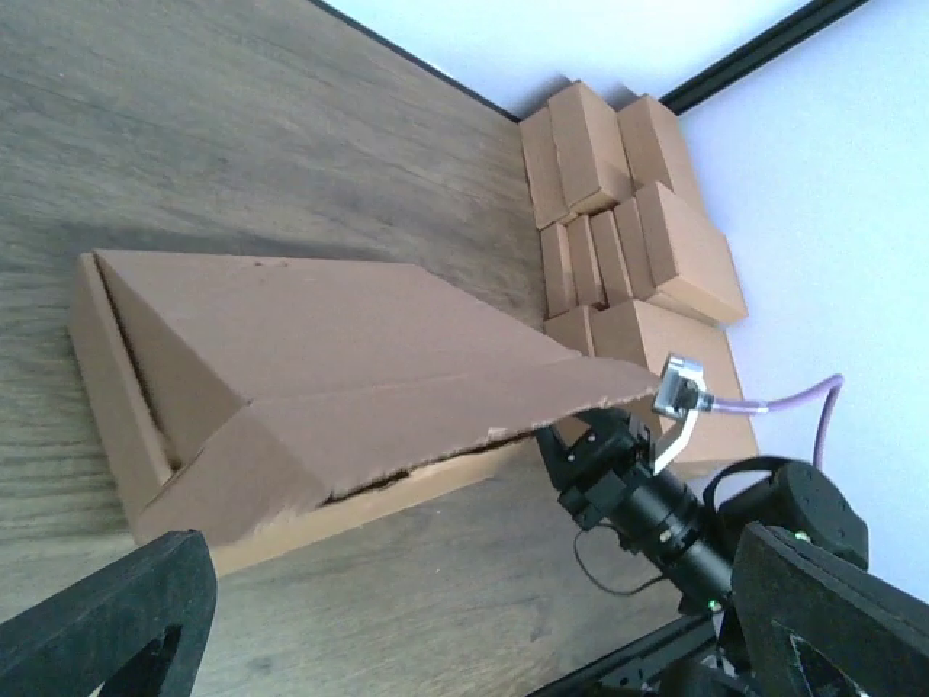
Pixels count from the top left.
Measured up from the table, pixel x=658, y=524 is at 0.196m.
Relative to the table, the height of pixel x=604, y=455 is 0.181m.
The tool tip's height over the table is 0.318m.
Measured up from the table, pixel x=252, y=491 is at 0.202m.
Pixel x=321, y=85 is 0.000m above the table.
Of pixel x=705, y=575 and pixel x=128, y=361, pixel x=705, y=575 is higher.
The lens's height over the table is 0.390m.
